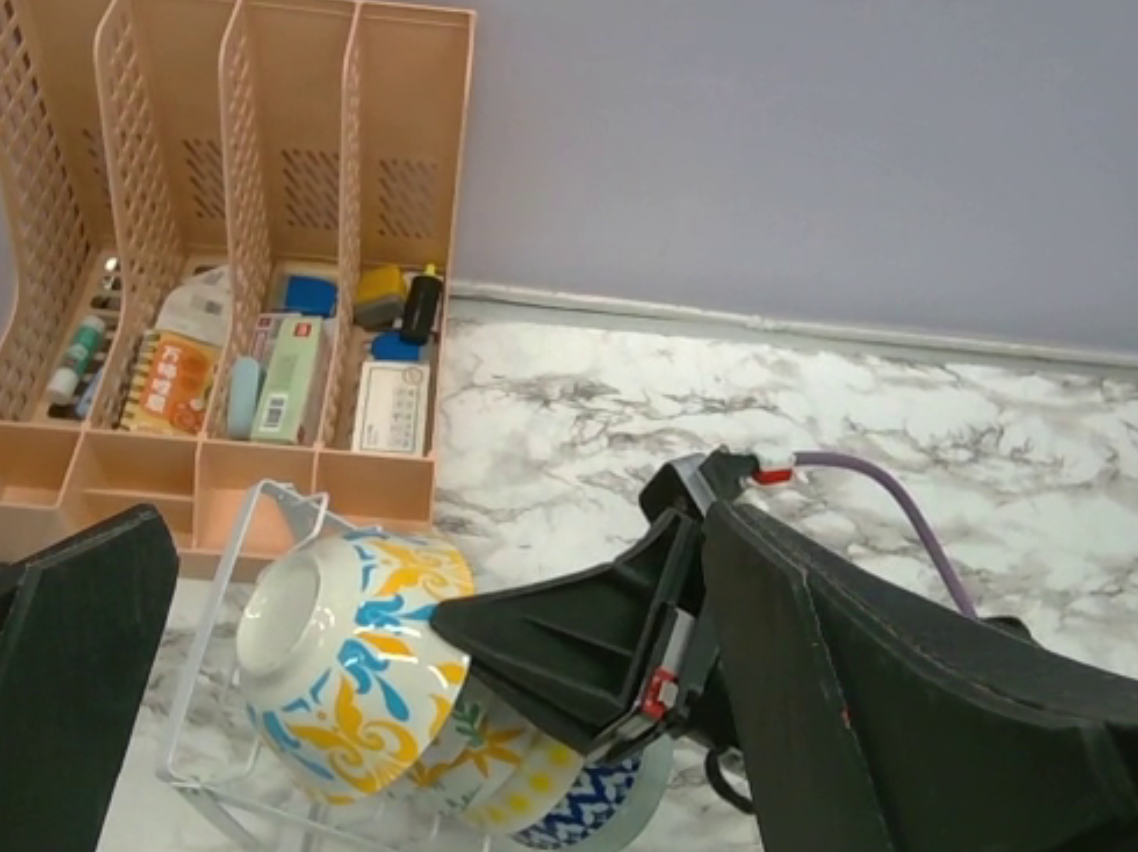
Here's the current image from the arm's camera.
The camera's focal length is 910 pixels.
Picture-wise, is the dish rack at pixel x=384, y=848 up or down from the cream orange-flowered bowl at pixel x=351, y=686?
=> Down
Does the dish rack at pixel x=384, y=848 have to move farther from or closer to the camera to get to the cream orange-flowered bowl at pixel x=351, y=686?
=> Closer
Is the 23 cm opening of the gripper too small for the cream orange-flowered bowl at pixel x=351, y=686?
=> No
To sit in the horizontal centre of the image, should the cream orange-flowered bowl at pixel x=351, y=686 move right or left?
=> Right
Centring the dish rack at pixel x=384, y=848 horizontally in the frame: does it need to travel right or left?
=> Right
